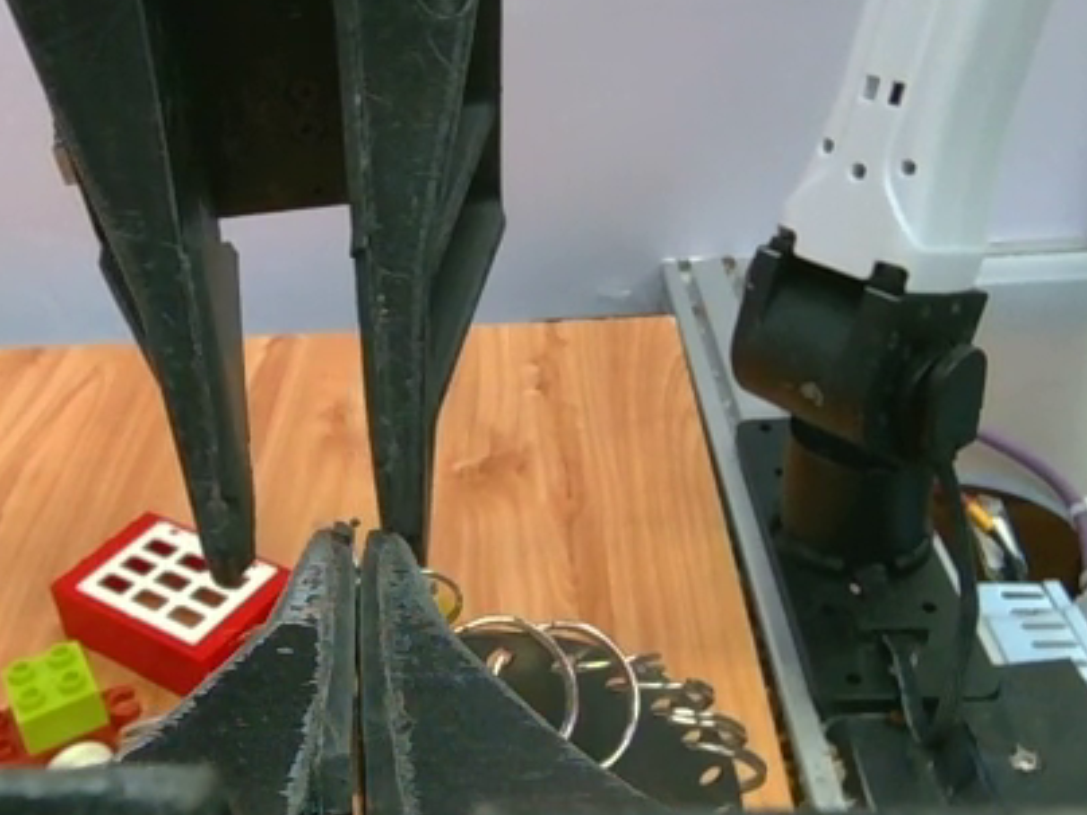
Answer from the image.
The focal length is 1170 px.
Check whether the green brick at pixel (55, 697) measures more than 2 centimetres from side to side.
Answer:
Yes.
i need the depth for the green brick at pixel (55, 697)
A rough figure will do. Don't use digits.
Answer:
Forty-four centimetres.
